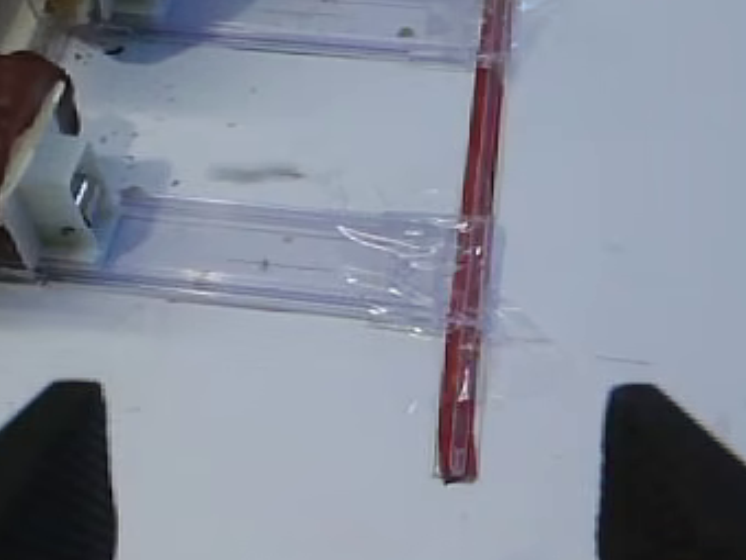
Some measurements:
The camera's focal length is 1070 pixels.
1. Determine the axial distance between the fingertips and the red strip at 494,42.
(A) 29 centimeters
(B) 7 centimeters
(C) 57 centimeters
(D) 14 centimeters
(A) 29 centimeters
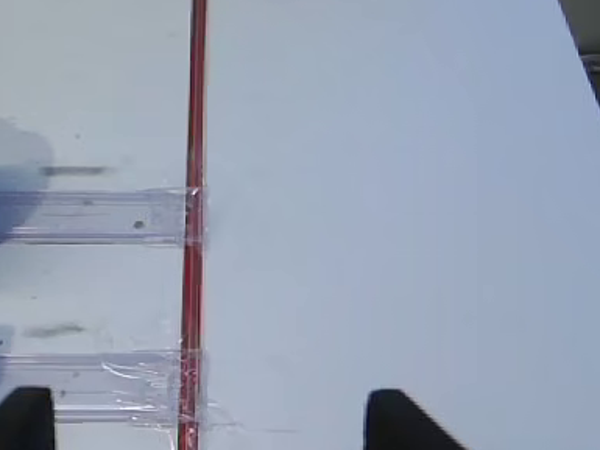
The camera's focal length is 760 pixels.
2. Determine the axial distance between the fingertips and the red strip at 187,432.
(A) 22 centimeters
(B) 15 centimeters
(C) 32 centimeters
(A) 22 centimeters
